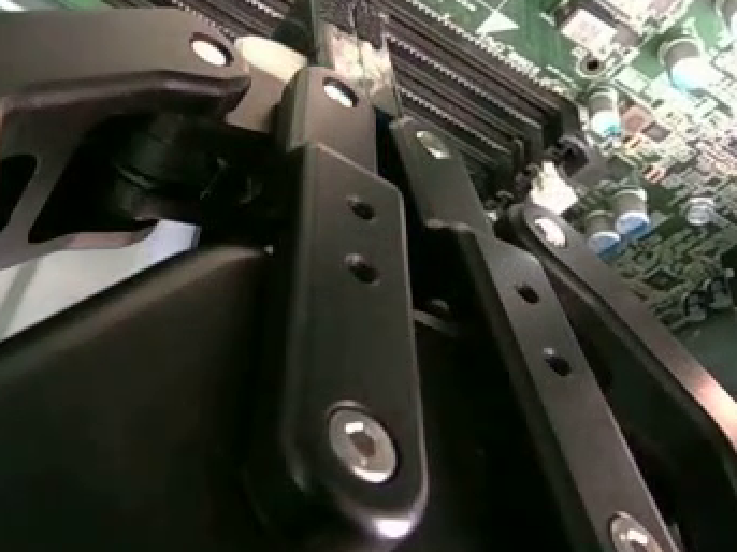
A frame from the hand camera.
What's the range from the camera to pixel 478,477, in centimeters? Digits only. 8.7
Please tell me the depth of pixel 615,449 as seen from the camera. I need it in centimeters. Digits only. 9.1
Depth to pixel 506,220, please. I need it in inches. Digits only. 5.3
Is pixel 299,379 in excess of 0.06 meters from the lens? yes
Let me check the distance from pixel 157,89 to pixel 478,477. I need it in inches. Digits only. 2.3
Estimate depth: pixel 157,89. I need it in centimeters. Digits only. 10.2
